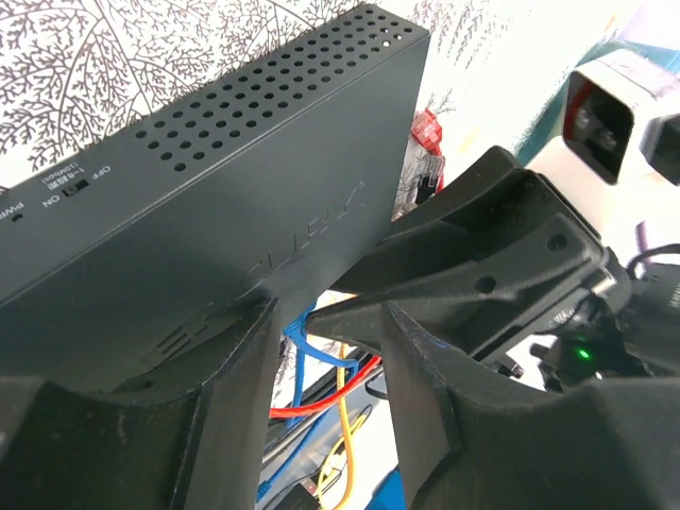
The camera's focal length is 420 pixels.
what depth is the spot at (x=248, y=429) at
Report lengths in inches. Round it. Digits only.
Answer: 4
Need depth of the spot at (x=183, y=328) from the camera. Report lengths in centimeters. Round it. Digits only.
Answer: 12
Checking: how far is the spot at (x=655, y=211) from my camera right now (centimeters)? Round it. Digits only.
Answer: 18
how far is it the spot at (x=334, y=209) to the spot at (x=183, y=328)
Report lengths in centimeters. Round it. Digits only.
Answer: 6
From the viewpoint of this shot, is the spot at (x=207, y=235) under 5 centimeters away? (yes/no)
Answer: No.
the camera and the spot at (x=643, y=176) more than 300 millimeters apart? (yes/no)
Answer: No.
